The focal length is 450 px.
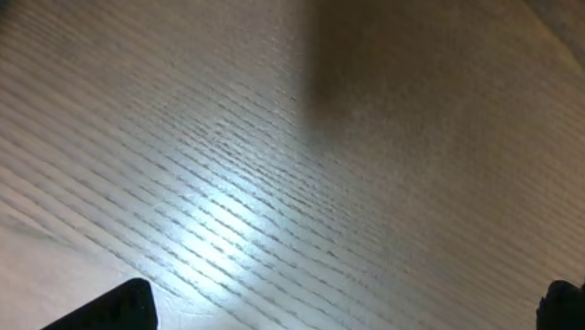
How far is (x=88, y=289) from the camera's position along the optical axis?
0.736 feet

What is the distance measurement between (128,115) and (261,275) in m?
0.093

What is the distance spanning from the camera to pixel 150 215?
214 mm

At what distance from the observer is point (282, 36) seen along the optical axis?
7.57 inches

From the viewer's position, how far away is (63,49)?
20.2 centimetres

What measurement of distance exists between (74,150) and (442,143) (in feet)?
0.538

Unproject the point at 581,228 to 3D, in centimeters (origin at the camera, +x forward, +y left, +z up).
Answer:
(19.6, -13.4, -3.0)

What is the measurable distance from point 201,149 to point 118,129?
0.037m

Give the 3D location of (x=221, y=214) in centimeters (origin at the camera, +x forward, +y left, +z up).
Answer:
(21.1, 3.2, -2.2)

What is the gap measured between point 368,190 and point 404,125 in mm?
34

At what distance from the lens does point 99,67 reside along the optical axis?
0.203 meters

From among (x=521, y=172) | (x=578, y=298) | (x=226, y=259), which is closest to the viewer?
(x=578, y=298)

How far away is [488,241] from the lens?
202 millimetres

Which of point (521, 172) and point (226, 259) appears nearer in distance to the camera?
point (521, 172)

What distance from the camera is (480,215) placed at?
19.9 centimetres

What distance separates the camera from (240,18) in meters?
0.193

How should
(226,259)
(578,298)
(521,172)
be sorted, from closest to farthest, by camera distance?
1. (578,298)
2. (521,172)
3. (226,259)

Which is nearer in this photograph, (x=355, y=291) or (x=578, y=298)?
(x=578, y=298)

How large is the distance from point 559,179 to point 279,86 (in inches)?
5.25

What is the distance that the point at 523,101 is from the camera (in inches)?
7.39

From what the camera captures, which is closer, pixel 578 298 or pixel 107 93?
pixel 578 298

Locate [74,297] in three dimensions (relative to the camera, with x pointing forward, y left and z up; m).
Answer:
(0.226, 0.102, -0.062)

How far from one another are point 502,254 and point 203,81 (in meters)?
0.157
